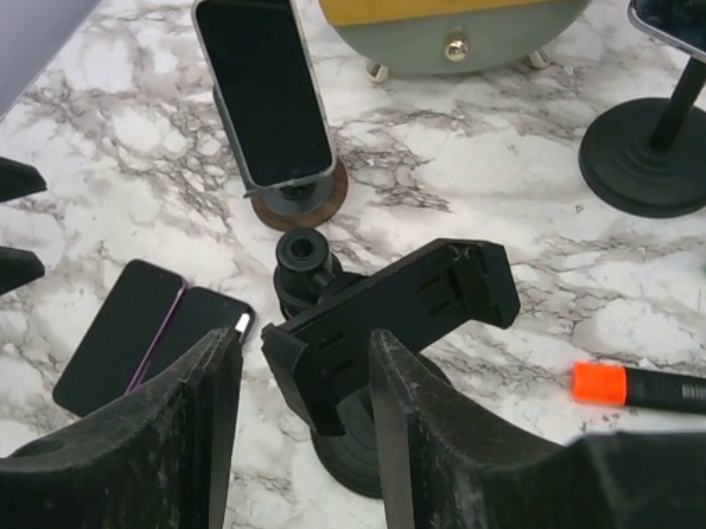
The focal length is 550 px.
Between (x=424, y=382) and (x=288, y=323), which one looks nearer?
(x=424, y=382)

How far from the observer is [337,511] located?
15.34 inches

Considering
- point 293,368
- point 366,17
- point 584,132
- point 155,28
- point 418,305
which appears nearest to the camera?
point 293,368

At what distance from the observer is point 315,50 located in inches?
23.37

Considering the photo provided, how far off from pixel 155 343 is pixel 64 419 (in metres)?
0.104

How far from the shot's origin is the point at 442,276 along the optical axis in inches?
6.62

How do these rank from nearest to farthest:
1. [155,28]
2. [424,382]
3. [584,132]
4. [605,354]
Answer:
1. [424,382]
2. [605,354]
3. [584,132]
4. [155,28]

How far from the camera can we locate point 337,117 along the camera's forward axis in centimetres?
54.8

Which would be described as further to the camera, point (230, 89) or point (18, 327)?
point (18, 327)

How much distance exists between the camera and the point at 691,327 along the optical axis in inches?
15.93

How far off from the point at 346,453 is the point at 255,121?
26.0cm

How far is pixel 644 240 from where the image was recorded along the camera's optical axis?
17.31 inches

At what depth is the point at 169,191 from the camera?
0.544 metres

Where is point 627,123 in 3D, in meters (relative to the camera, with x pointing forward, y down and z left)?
(0.468, -0.118, -0.229)

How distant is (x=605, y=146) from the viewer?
46.2 centimetres

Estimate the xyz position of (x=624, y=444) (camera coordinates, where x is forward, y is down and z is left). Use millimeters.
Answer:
(35, 11, -17)

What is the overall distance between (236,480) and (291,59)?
12.62 inches

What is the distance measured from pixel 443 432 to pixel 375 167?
0.449 m

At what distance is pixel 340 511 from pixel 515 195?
0.293 meters

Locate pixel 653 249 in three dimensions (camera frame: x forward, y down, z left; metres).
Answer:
(0.435, -0.011, -0.233)

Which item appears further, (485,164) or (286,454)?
(485,164)

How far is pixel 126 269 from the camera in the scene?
500mm

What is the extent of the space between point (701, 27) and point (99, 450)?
0.313 metres
